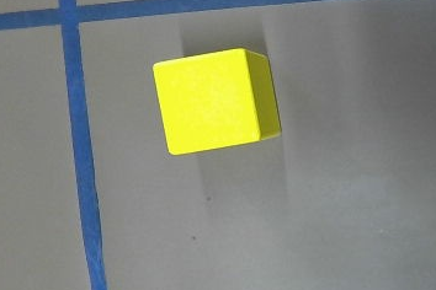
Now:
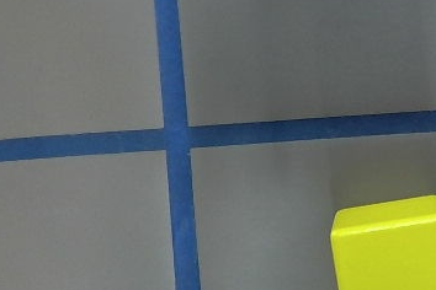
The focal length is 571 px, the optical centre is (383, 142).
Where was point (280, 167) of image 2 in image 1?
[144, 36]
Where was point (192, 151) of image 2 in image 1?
[80, 25]
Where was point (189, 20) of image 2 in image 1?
out of view
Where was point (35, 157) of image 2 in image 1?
out of view
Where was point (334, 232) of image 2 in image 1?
[155, 65]
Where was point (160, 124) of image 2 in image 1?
[56, 5]
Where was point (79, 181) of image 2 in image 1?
[0, 49]
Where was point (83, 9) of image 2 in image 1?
out of view
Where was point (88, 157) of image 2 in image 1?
[5, 31]
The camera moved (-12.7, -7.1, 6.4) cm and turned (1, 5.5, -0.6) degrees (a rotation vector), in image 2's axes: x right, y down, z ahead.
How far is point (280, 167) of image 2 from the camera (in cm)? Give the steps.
Same point in image 1: (144, 36)
Lens distortion: small
Corrected for the turn = (144, 36) rotated by (-1, -5.5, 0.6) degrees = (79, 39)
Disparity in x = 79 - 280 = -201 px
Pixels from centre = 79 - 383 = -304 px
Depth = (focal length * move right - pixels from centre * move ahead) / disparity = (571 * (-12.7) - (-304) * 6.4) / (-201) = (-7251.7 - (-1945.6)) / (-201) = -5306.1 / (-201) = 26.4 cm
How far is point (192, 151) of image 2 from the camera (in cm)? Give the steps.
Same point in image 1: (80, 25)
Lens distortion: small
Corrected for the turn = (80, 25) rotated by (-1, -5.5, 0.6) degrees = (8, 25)
Disparity in x = 8 - 192 = -184 px
Pixels from centre = 8 - 383 = -375 px
Depth = (focal length * move right - pixels from centre * move ahead) / disparity = (571 * (-12.7) - (-375) * 6.4) / (-184) = (-7251.7 - (-2400)) / (-184) = -4851.7 / (-184) = 26.4 cm
